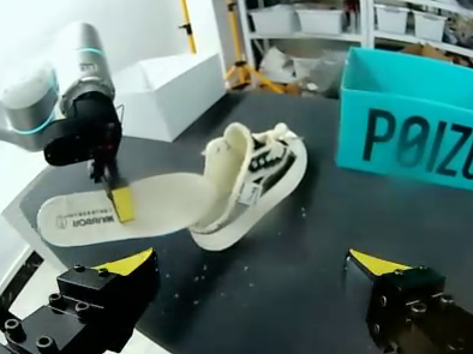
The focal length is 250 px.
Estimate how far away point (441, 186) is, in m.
0.37
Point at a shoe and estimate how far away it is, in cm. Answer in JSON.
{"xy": [256, 171], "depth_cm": 35.8}
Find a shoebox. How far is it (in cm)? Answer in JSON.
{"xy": [424, 119], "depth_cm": 32.3}
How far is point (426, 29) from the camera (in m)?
1.51
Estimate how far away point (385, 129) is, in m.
0.36
